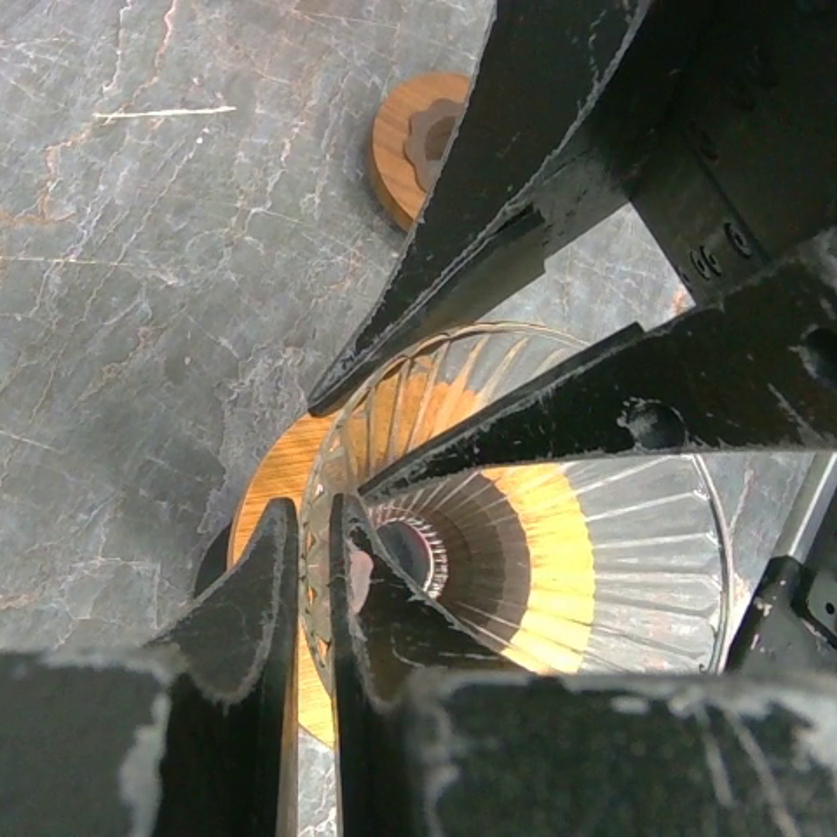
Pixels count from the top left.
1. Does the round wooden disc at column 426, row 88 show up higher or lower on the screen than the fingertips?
Higher.
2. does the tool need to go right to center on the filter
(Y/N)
Y.
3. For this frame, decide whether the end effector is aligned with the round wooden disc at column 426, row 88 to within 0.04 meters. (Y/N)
N.
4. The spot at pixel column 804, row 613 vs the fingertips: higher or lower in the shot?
Lower.
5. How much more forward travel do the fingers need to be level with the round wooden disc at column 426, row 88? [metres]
0.296 meters.
